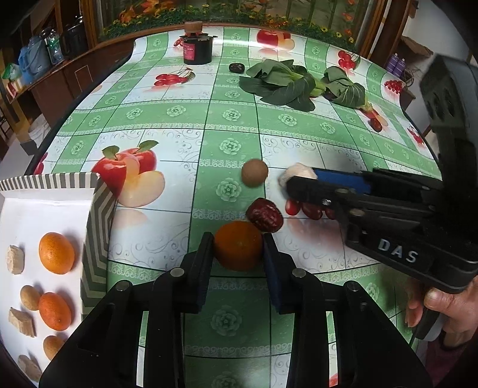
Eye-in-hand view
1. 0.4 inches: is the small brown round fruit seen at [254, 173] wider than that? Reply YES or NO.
YES
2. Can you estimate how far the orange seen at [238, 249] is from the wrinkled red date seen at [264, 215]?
Looks like 1.4 inches.
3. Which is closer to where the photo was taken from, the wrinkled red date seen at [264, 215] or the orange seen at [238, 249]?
The orange is closer to the camera.
